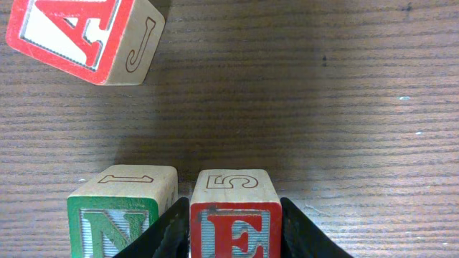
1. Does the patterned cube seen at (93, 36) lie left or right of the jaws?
left
